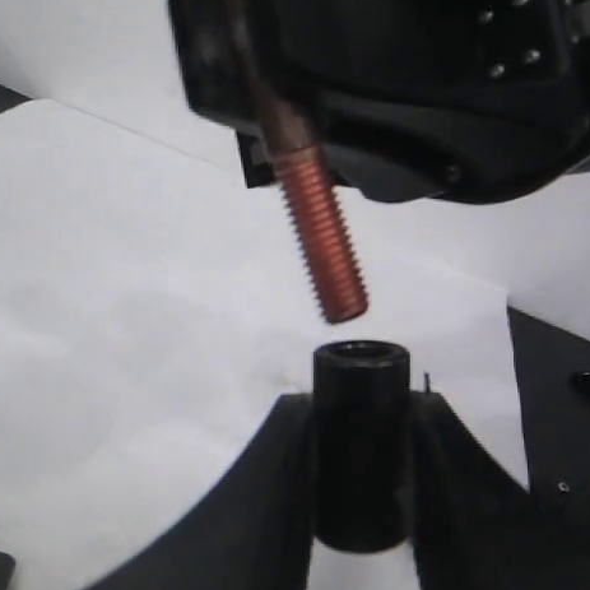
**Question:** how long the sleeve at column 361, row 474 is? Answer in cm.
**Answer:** 3.5 cm

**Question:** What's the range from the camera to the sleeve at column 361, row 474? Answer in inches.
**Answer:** 4.1 in

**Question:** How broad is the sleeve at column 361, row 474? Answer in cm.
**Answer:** 1.5 cm

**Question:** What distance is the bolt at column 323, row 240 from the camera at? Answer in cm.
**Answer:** 11.5 cm

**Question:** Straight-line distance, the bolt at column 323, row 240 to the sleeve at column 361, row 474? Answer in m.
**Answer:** 0.041 m

